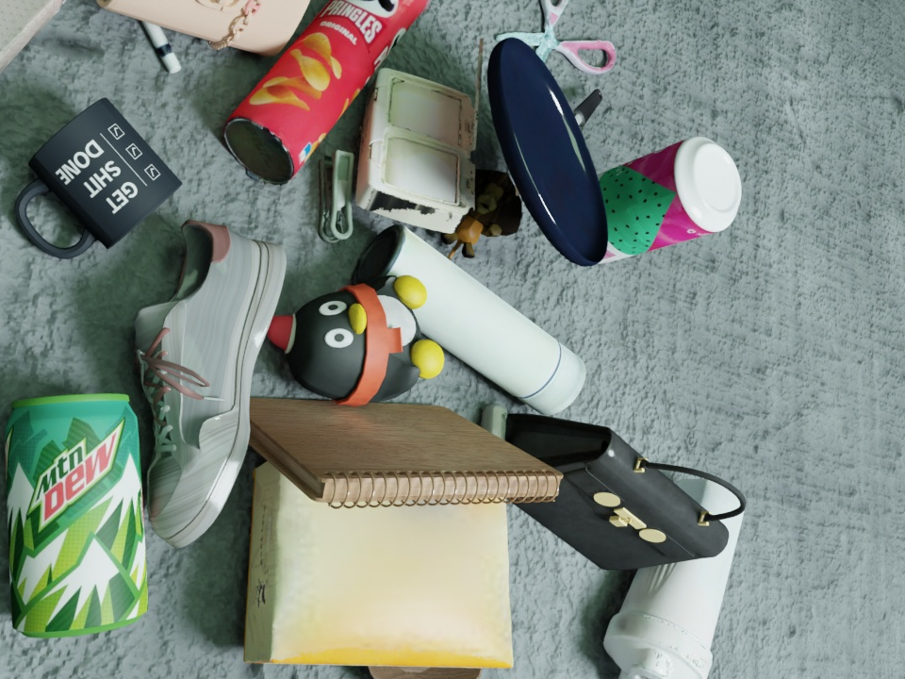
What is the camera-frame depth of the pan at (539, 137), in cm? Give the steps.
Edge pixels: (503, 39), (587, 265)
True size across the line of sight ≈ 21.8 cm
Size in the image = √((587 - 503)² + (265 - 39)²) = 241 px
Focal length ≈ 870 px
Depth = focal length × true size / size in the image = 870 × 21.8 / 241 = 78.7 cm
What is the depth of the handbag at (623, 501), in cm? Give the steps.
Edge pixels: (502, 435), (728, 537)
True size across the line of sight ≈ 21.6 cm
Size in the image = √((728 - 502)² + (537 - 435)²) = 248 px
Depth = focal length × true size / size in the image = 870 × 21.6 / 248 = 75.8 cm
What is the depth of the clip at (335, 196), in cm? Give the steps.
Edge pixels: (336, 150), (336, 243)
True size across the line of sight ≈ 7.8 cm
Size in the image = 243 - 150 = 93 px
Depth = focal length × true size / size in the image = 870 × 7.8 / 93 = 73.0 cm
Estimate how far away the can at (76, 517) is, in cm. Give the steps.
Edge pixels: (67, 395), (79, 635)
True size across the line of sight ≈ 15.4 cm
Size in the image = √((79 - 67)² + (635 - 395)²) = 240 px
Depth = focal length × true size / size in the image = 870 × 15.4 / 240 = 55.8 cm
